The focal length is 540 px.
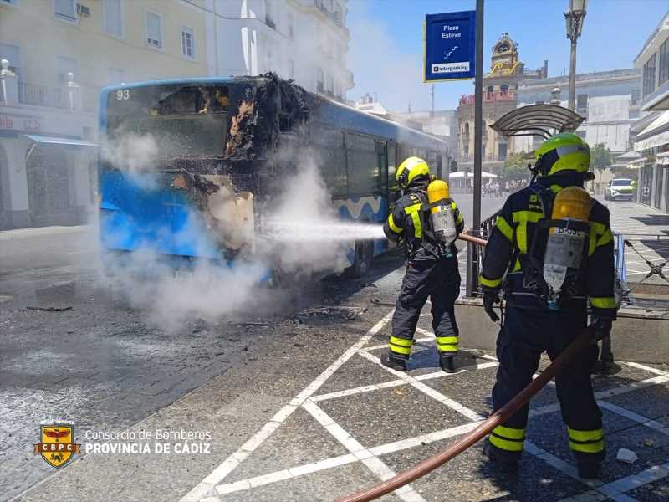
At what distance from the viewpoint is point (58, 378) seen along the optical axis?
4.57 metres

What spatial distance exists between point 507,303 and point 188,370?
285 cm

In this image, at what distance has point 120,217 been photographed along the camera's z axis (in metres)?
7.03

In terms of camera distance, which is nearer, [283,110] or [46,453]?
[46,453]

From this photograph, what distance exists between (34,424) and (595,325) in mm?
3640

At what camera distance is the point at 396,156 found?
1097 cm

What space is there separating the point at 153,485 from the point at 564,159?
2923mm

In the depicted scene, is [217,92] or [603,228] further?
[217,92]

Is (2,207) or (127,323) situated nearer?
(127,323)

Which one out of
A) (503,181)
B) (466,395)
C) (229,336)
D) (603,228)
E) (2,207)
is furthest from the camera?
(503,181)

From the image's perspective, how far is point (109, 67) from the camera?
77.4 ft

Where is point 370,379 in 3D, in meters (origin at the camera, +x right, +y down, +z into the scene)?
(0.30, 1.07, 4.50)

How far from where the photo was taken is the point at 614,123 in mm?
61344

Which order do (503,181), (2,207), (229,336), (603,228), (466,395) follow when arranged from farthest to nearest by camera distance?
(503,181)
(2,207)
(229,336)
(466,395)
(603,228)

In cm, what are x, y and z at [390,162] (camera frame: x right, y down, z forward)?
(111, -174, 1062)

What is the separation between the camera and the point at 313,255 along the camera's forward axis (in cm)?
768

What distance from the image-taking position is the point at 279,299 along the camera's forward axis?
7402 mm

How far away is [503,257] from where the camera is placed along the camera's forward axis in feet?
10.5

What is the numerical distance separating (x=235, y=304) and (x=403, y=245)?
2658 mm

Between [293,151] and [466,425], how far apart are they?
13.8 ft

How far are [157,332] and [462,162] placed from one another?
224 ft

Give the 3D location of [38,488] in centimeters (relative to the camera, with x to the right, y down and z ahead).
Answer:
(-161, 128, 292)

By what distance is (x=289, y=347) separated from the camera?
5336 mm
